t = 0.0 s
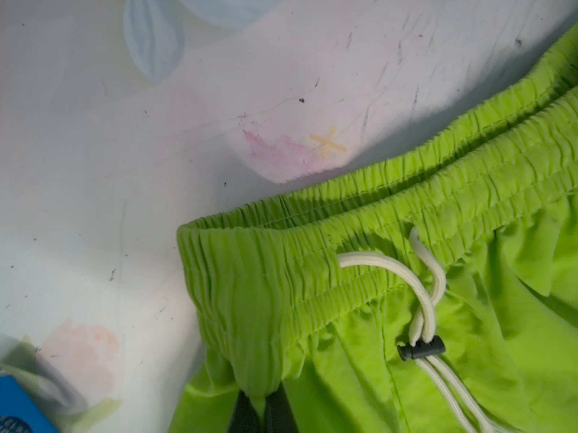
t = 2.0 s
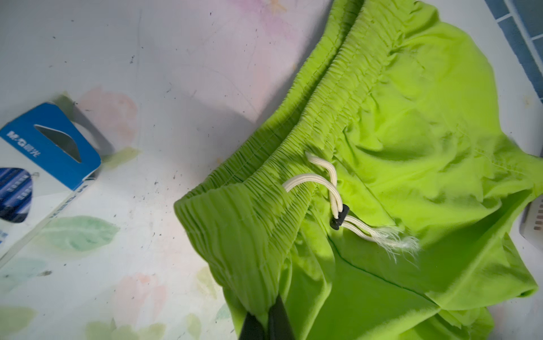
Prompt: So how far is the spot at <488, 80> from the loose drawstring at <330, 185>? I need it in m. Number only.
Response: 0.261

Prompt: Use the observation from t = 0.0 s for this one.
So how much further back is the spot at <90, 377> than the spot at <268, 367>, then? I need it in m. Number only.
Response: 0.027

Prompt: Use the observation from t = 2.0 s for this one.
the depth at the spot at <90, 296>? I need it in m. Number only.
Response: 0.143

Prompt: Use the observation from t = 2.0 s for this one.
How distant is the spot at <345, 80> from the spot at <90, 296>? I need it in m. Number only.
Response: 0.270

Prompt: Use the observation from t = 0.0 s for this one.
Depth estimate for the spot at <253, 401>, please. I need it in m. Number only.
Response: 0.069

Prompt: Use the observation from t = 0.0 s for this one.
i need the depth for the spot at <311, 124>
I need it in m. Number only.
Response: 0.146

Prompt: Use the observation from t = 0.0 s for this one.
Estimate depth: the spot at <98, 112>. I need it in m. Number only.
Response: 0.113

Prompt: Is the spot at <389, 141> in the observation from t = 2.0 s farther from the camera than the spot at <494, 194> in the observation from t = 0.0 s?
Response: Yes

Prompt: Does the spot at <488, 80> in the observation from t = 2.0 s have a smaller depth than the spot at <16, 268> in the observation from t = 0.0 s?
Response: No

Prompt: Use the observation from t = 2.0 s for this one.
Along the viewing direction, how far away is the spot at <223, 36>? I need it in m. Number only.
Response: 0.165

